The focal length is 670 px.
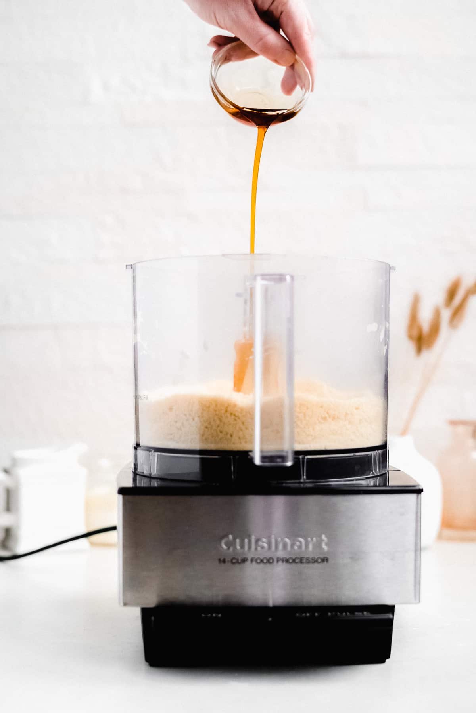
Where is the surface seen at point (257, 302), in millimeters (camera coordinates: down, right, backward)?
(-37, 13, -461)

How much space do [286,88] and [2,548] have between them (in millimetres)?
664

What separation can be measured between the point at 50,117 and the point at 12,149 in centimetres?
7

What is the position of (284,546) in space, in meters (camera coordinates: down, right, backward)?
(0.13, 0.03, -0.47)

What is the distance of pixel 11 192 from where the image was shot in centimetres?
100

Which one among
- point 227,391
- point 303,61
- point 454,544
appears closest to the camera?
point 227,391

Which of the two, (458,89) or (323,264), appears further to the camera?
(458,89)

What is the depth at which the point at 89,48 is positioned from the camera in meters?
1.00

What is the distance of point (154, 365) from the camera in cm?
57

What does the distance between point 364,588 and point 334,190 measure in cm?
67

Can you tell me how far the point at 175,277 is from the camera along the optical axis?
0.54m

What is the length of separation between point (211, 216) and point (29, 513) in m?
0.49

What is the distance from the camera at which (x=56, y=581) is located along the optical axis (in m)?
0.77

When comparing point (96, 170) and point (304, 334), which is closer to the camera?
point (304, 334)

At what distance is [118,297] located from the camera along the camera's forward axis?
100 cm

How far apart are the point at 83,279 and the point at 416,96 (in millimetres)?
564

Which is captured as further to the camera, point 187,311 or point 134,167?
point 134,167

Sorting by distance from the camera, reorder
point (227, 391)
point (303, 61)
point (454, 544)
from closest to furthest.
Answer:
1. point (227, 391)
2. point (303, 61)
3. point (454, 544)

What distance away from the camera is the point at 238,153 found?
1000mm

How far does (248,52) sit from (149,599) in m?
0.50

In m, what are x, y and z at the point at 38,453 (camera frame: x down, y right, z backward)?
(0.13, -0.26, -0.89)

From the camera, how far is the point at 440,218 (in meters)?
1.00

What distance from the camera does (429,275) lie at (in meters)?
1.01
